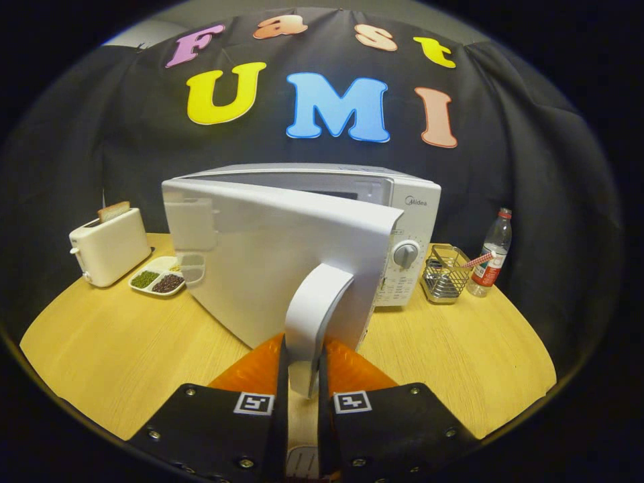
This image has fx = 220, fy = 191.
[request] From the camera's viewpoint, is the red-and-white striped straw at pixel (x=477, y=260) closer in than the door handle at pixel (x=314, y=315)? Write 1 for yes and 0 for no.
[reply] 0
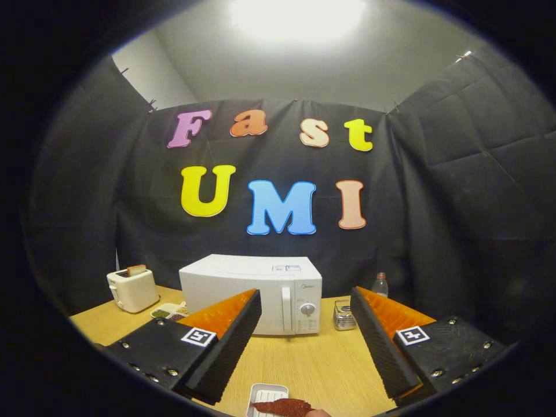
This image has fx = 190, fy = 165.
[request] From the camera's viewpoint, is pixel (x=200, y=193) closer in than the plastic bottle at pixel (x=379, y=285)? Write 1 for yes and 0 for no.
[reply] 0
